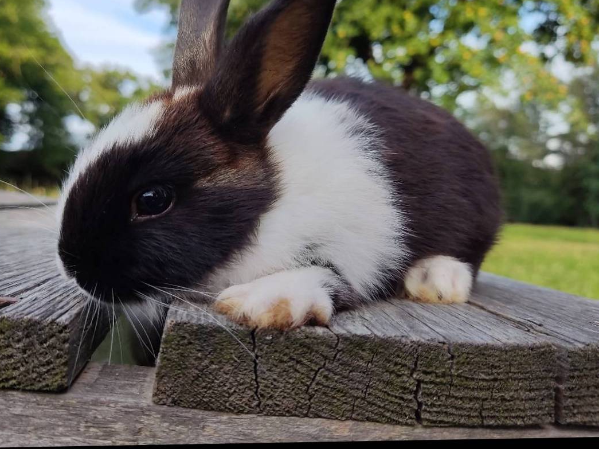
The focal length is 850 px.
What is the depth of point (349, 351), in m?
0.318
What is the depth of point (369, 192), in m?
0.400
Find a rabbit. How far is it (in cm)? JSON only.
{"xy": [277, 176], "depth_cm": 38.8}
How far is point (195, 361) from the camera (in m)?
0.317
